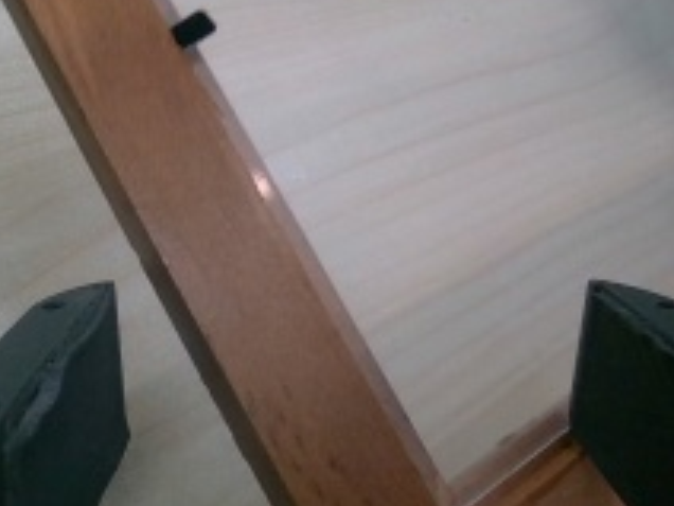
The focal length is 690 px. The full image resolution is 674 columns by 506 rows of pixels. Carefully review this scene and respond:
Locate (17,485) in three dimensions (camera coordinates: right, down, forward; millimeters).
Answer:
(-31, 23, 63)

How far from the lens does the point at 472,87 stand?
0.220m

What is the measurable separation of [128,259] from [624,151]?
0.171m

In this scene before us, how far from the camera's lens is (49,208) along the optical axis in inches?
5.54

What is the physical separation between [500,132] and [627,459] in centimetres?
14.3

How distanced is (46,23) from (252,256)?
0.041 meters

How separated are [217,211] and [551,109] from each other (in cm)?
17.2

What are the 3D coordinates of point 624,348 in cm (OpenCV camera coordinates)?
(3.5, 1.2, 8.8)

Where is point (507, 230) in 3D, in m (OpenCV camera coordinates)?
(0.046, -0.006, 0.195)

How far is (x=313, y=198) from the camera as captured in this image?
0.172m

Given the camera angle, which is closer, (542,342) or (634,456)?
(634,456)

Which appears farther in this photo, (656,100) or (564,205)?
(656,100)

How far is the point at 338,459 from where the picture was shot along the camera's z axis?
0.264ft

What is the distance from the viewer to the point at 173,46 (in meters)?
0.095

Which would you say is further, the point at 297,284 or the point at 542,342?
the point at 542,342

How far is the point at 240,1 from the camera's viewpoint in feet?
0.640

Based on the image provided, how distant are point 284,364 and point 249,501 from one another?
5.9cm

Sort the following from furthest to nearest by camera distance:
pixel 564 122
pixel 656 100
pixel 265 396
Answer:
pixel 656 100 → pixel 564 122 → pixel 265 396

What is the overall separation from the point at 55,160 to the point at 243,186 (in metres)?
0.075

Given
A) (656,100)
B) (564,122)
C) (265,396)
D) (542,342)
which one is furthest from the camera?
(656,100)

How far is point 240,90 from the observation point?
179mm

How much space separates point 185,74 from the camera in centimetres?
9.4

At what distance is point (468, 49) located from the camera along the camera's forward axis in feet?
0.752
